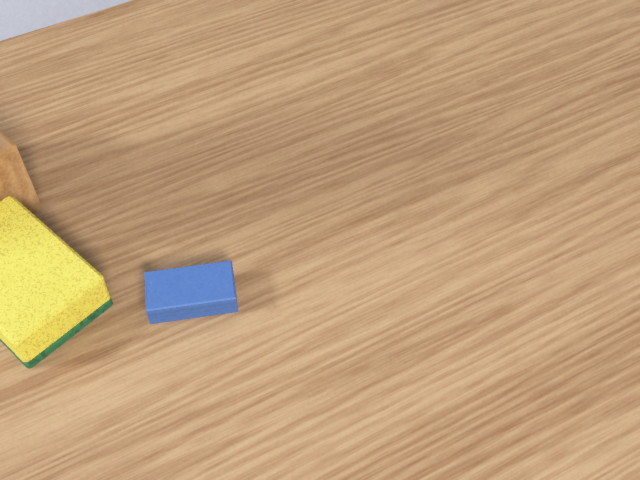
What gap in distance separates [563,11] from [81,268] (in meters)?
0.426

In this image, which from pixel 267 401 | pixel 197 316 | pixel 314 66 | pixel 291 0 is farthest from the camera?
pixel 291 0

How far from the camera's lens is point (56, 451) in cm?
43.0

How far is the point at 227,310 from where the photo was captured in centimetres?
47.8

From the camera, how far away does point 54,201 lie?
0.536 m

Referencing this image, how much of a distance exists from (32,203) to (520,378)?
1.039ft

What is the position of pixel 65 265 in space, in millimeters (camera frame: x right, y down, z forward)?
(-144, 14, 468)

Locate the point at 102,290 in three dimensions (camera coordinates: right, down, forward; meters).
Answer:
(-0.124, 0.029, 0.469)

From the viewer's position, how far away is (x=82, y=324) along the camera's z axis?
1.548ft

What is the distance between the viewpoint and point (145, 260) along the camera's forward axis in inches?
19.90

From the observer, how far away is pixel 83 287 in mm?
458

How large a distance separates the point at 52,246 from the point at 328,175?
181 mm

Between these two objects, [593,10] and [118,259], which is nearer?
[118,259]

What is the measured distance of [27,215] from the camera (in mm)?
491

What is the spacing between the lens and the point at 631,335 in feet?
1.541

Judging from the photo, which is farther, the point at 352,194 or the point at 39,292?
the point at 352,194

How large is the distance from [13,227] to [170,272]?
9.7 cm
